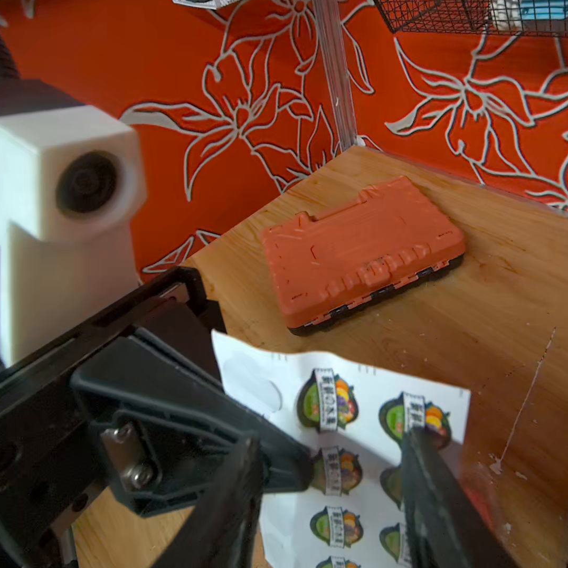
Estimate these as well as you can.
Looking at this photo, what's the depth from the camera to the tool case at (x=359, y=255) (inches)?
19.5
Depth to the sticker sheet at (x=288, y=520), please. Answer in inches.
4.7
